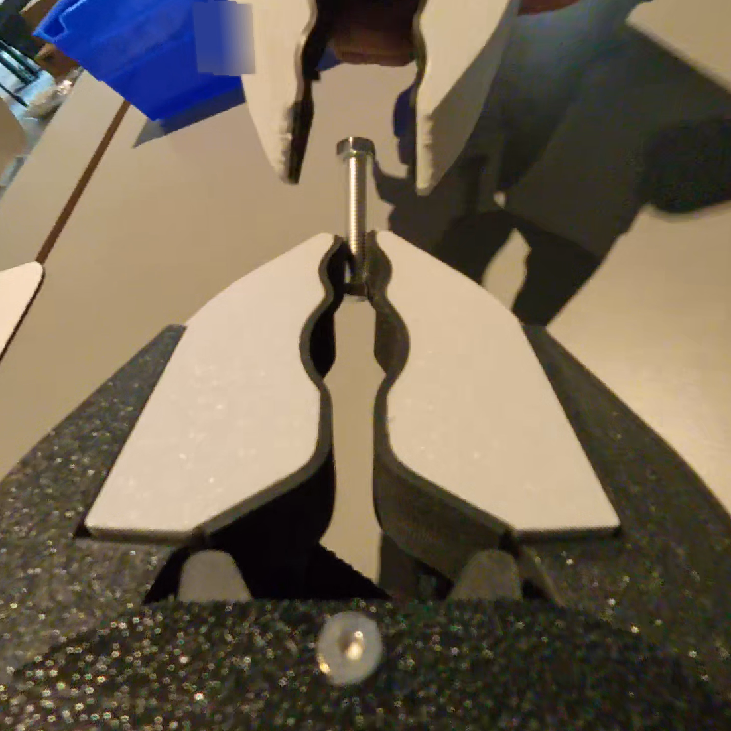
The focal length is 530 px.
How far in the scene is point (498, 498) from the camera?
0.072m

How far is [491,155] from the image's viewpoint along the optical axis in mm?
226

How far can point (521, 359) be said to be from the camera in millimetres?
92

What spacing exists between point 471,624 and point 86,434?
0.183 ft

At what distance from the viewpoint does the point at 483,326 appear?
0.098 meters

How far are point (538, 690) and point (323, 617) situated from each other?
0.066 feet

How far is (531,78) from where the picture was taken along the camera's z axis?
9.22 inches

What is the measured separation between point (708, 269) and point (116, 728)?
17.9 cm

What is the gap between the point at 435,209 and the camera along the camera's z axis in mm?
228

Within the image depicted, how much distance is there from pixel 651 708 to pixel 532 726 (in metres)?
0.011

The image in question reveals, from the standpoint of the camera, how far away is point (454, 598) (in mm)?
62

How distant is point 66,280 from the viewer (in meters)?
0.376

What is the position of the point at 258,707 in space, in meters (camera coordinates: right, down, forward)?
(-0.009, 0.029, 0.051)

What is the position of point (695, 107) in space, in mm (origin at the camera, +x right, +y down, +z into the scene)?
(121, -97, 186)

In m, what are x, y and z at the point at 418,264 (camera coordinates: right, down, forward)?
(0.011, -0.023, 0.112)

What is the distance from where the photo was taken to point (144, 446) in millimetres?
76

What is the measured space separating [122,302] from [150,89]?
0.192 m
